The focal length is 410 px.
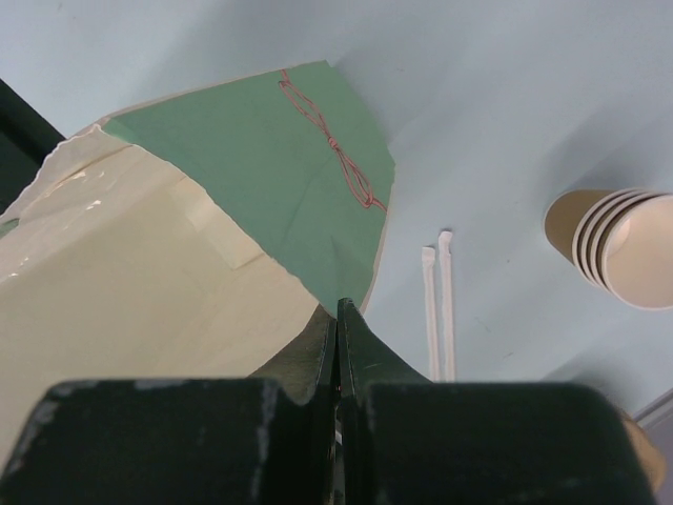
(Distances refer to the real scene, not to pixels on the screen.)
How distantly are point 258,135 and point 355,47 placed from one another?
0.278 m

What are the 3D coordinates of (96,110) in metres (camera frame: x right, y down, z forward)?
(-0.248, -0.146, 0.411)

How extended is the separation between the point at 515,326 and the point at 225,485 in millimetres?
481

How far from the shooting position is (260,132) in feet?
0.530

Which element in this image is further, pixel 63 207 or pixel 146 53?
pixel 146 53

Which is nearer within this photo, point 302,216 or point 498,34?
point 302,216

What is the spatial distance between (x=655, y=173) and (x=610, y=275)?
17.6 cm

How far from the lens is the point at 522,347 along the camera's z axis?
46.7cm

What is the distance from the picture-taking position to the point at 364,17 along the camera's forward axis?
0.380 m

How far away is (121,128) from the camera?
0.361 ft

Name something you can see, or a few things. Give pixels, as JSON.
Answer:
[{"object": "bag", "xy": [158, 295]}]

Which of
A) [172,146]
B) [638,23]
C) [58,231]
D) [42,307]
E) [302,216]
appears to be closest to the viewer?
[172,146]

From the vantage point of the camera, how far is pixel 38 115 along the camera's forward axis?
0.418 meters

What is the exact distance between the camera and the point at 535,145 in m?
0.407

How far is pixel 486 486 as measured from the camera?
0.094 feet

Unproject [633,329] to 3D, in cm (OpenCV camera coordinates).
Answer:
(32.9, 8.4, 45.7)

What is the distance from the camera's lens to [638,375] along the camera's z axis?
47.3 cm

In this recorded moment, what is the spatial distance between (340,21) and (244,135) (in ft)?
0.956
